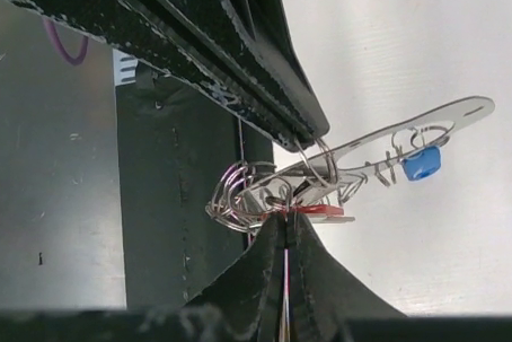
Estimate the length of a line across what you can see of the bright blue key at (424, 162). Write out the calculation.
Actual size ≈ 3.4 cm
Edge pixels: (404, 173), (440, 155)
Apparent size = √((440 - 404)² + (173 - 155)²) = 40 px
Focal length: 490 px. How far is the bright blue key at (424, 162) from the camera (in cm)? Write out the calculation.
Depth = focal length × actual size / apparent size = 490 × 3.4 / 40 = 41.6 cm
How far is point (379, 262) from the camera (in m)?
0.434
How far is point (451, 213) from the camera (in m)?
0.422
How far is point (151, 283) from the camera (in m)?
0.481
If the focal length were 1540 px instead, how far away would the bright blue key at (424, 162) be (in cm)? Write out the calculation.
Depth = focal length × actual size / apparent size = 1540 × 3.4 / 40 = 130.9 cm
